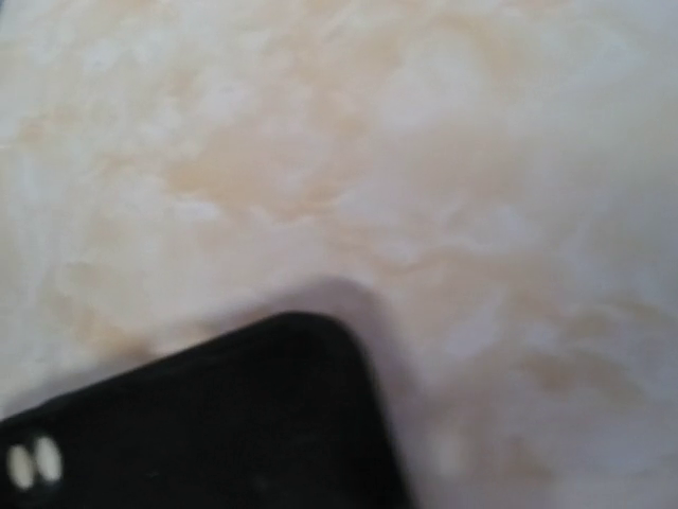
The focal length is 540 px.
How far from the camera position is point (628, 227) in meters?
0.097

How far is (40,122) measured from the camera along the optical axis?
183mm

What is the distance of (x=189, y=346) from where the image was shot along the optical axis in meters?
0.138

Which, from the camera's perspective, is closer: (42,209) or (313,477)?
(313,477)

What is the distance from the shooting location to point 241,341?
12.5 cm

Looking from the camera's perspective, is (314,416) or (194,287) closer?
(314,416)

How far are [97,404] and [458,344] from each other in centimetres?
10.1

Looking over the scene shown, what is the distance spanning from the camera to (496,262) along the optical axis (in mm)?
108

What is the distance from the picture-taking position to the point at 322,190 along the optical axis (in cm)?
12.7

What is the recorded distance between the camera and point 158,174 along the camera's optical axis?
0.151m

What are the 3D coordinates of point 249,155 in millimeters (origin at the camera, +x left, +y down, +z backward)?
(22, -26, -138)

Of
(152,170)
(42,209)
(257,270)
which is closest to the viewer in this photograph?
(257,270)

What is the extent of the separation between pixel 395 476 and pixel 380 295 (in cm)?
3.9

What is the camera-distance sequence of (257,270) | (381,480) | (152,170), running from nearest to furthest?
1. (381,480)
2. (257,270)
3. (152,170)

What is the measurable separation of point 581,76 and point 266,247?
8.2cm

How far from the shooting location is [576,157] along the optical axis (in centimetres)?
10.3

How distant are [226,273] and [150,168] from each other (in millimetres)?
43

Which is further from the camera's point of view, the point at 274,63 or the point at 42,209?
the point at 42,209

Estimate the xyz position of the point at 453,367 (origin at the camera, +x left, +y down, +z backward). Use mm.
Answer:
(-25, 23, -108)

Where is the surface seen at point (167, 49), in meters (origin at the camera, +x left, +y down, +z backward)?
(0.051, -0.064, -0.158)

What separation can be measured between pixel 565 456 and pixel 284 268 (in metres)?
0.074

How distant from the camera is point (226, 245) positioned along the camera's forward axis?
0.450ft

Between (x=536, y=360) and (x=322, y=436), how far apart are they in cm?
4.7
